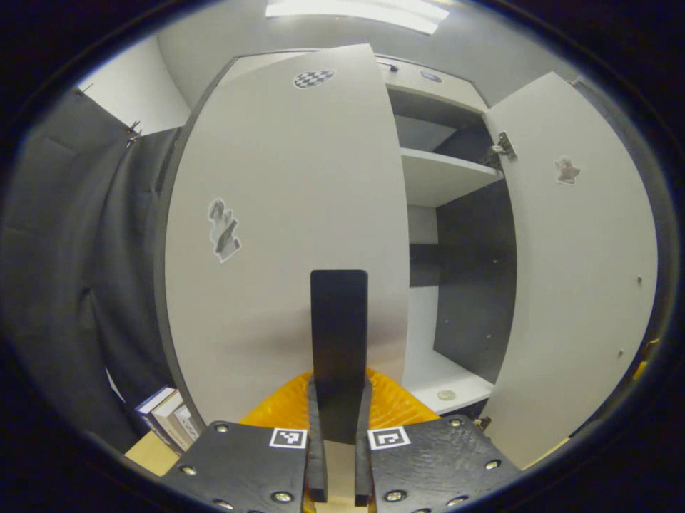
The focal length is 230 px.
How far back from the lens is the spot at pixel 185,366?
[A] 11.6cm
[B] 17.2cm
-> B
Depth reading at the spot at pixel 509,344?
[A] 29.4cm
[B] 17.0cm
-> A
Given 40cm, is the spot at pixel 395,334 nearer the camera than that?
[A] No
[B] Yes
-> B
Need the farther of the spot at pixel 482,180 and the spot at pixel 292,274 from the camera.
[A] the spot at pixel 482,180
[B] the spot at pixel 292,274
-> A
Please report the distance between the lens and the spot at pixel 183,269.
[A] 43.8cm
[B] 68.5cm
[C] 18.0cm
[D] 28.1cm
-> C
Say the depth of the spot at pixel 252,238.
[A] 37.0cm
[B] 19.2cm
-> B
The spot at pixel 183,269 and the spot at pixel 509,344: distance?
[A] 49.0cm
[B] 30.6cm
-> A
